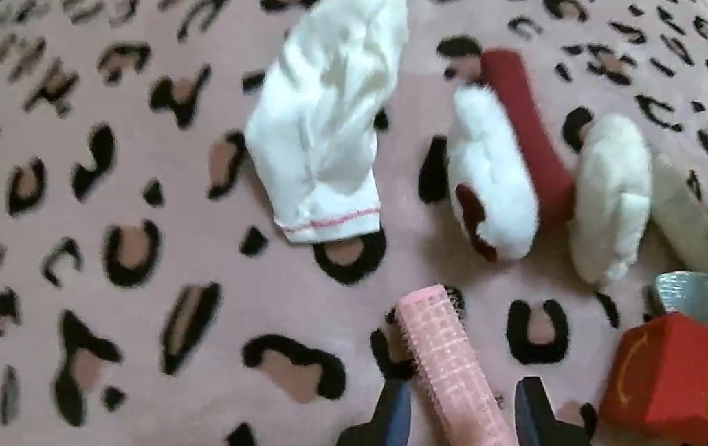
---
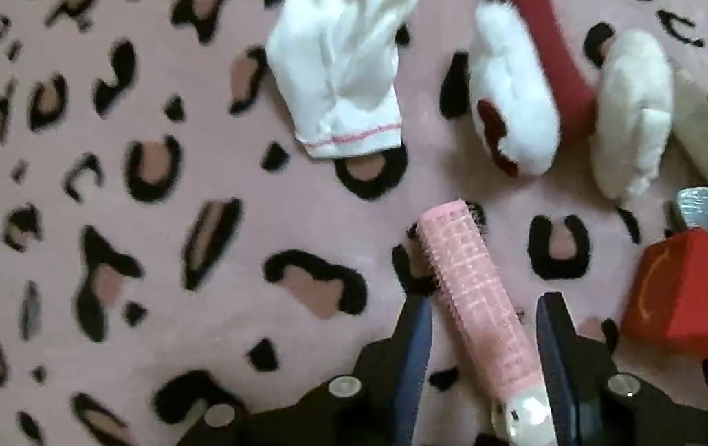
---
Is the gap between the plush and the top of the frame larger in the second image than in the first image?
no
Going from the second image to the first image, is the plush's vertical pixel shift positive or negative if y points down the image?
positive
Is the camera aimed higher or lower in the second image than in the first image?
lower
